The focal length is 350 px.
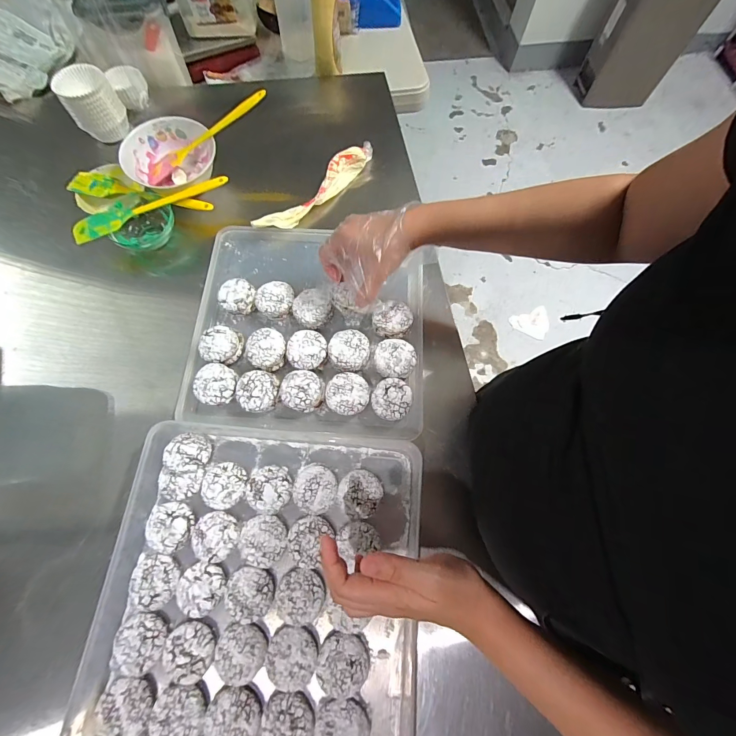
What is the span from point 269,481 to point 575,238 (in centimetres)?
39.6

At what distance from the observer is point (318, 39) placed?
0.612m

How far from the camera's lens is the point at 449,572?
9.77 inches

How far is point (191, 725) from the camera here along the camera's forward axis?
318 mm

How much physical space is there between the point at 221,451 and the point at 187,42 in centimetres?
77.7

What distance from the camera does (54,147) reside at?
22.43 inches

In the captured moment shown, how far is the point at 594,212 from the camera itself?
31.2 cm

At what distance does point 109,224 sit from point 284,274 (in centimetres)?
23.6

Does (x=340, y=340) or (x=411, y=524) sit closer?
(x=411, y=524)

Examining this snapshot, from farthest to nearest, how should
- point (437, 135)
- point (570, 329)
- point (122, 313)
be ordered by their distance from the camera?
point (437, 135) > point (570, 329) > point (122, 313)

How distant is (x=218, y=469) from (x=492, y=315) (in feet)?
3.944

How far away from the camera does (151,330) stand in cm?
47.0

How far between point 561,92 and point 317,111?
172.7cm

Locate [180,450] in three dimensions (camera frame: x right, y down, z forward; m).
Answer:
(-0.209, 0.092, 0.393)

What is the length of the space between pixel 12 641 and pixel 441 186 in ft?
7.295

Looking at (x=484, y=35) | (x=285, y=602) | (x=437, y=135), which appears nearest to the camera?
(x=285, y=602)

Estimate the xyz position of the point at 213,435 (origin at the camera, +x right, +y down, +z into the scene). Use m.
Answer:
(-0.184, 0.080, 0.419)

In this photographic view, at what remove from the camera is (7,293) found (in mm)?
515

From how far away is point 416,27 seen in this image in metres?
1.922

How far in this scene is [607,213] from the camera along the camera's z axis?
0.308 m

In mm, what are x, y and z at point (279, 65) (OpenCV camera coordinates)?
(-183, -628, 730)

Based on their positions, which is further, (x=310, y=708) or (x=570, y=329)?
(x=570, y=329)

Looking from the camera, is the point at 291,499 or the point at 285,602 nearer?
the point at 285,602
